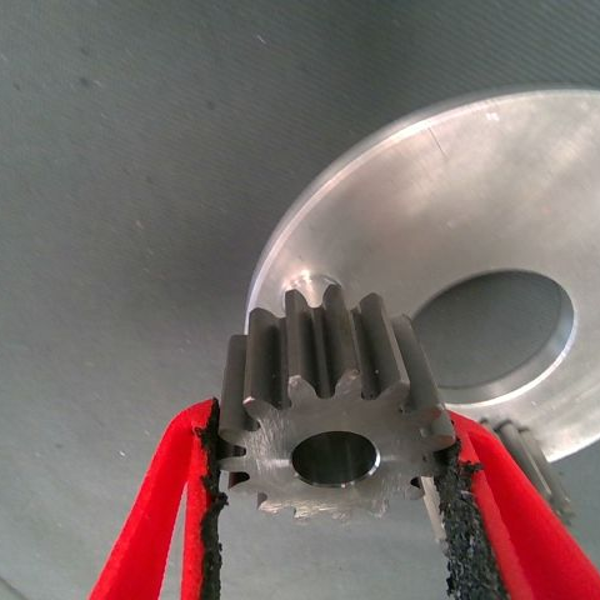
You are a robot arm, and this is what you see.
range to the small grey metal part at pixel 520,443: 6 inches
